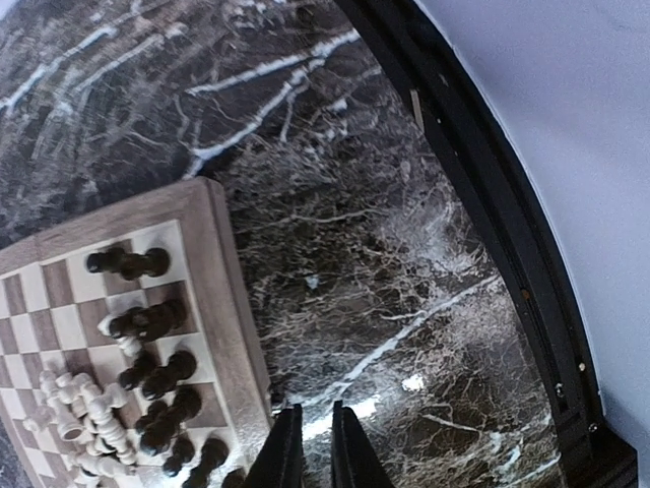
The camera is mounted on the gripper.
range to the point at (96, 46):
21 cm
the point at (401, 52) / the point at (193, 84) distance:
14 cm
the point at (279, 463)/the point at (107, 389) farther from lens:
The point at (107, 389)
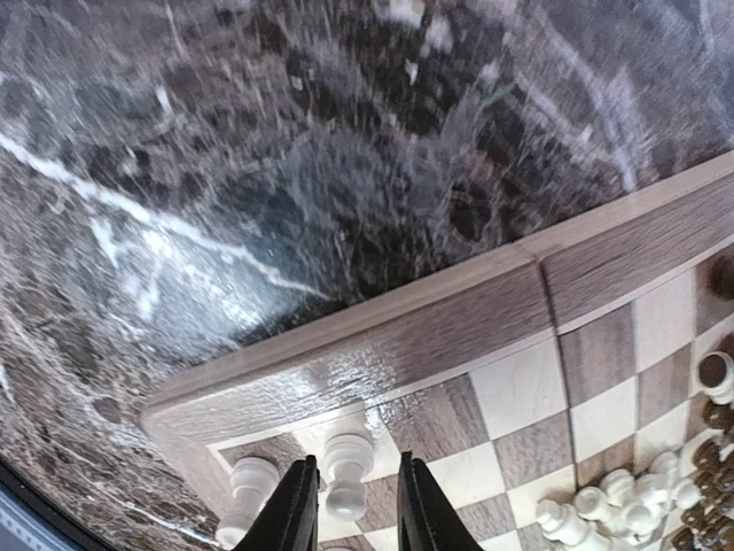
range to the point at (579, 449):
12 cm
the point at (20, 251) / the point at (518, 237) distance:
20 cm
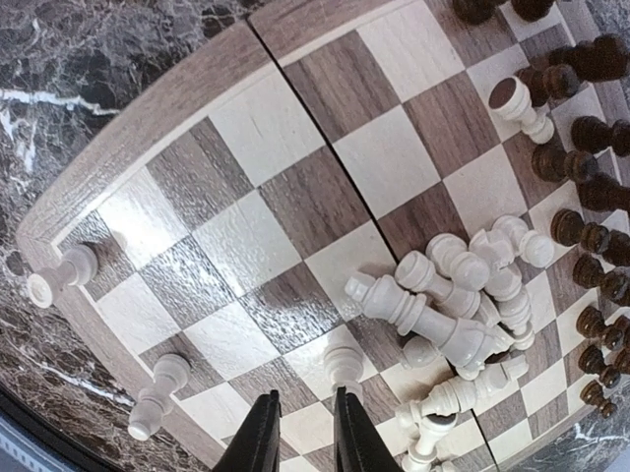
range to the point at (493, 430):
15 cm
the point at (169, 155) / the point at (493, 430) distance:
21 cm
